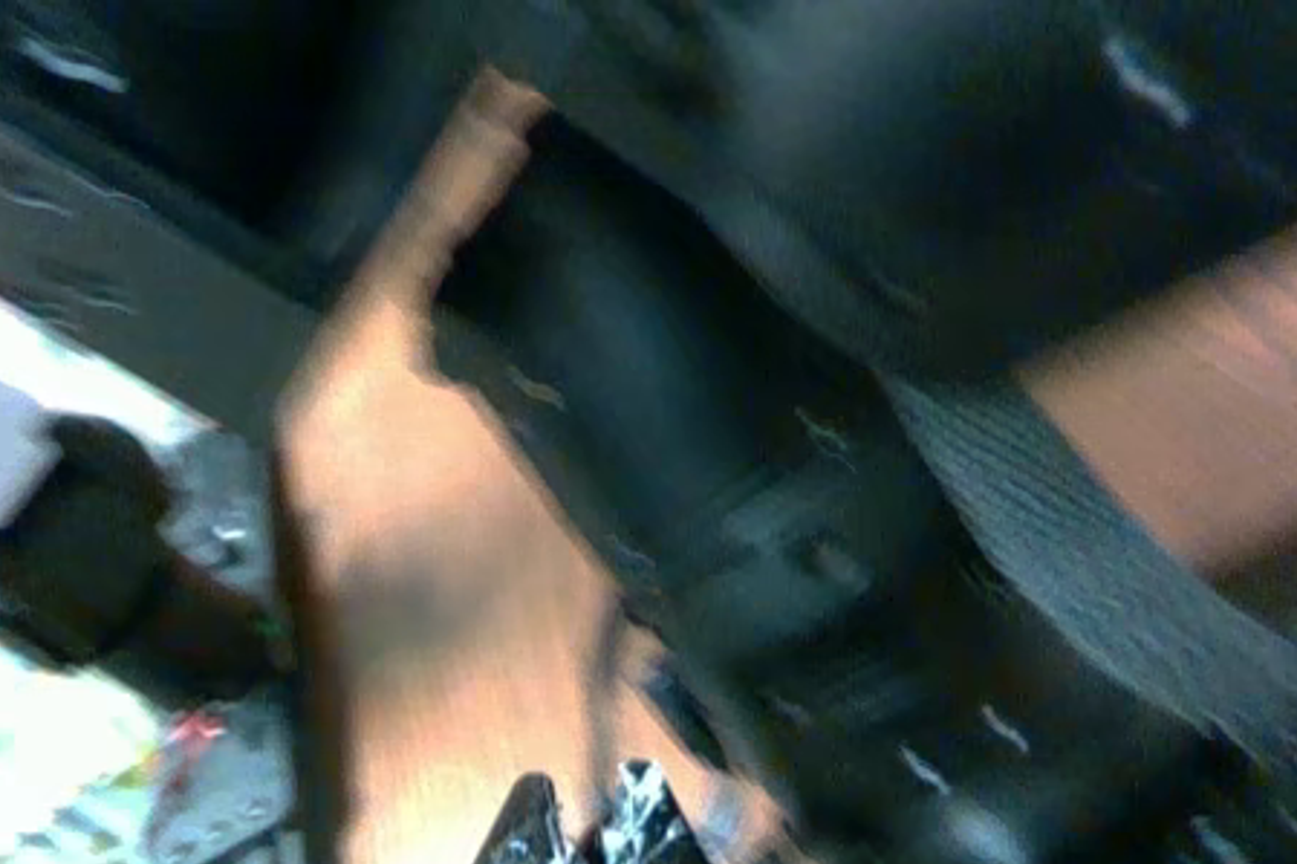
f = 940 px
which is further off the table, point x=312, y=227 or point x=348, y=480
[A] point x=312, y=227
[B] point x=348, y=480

A

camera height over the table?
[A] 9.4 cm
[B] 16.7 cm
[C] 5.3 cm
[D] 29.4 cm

D

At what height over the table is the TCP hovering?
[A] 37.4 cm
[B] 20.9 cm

B

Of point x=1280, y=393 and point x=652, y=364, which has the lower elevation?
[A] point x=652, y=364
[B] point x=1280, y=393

B

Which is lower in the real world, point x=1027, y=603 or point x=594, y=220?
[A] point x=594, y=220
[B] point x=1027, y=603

B

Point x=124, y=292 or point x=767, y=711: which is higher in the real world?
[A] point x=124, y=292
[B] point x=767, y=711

A

